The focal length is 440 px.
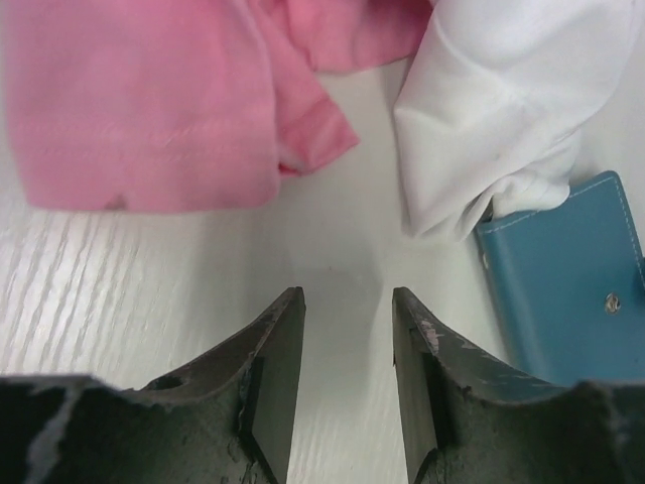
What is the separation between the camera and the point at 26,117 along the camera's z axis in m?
0.111

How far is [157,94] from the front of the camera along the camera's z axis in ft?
0.338

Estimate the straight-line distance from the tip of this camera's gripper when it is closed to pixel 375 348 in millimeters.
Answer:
27

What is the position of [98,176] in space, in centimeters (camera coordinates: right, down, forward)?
(-5.8, -1.7, 11.6)

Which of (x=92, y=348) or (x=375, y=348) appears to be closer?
(x=92, y=348)

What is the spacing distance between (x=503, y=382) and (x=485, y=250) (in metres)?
0.103

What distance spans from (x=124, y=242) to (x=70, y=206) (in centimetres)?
2.2

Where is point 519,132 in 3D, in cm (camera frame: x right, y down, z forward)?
(7.0, -3.9, 15.0)

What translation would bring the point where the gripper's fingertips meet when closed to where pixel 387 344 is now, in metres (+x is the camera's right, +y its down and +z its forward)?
(0.016, 0.020, 0.014)

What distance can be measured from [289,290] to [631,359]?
0.495ft

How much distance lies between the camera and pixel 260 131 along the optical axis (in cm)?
11.1

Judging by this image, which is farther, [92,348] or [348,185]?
[348,185]

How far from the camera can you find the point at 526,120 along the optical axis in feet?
0.489

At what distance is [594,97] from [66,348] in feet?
0.639

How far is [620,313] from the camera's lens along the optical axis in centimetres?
17.4

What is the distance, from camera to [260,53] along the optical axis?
4.00 inches

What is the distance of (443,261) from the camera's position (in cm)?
16.9

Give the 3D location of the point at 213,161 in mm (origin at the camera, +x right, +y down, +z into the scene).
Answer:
(-27, -20, 112)

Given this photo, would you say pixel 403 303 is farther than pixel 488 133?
No

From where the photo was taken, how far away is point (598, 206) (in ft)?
0.562

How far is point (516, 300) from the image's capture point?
161 mm

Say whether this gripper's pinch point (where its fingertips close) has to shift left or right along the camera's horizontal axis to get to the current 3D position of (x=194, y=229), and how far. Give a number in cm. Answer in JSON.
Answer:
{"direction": "left", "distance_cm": 5.0}

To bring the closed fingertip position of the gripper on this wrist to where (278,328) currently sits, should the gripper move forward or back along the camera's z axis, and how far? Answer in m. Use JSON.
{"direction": "back", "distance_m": 0.044}

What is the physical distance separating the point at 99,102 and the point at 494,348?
16.2cm

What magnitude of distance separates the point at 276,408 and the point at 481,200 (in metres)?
0.105
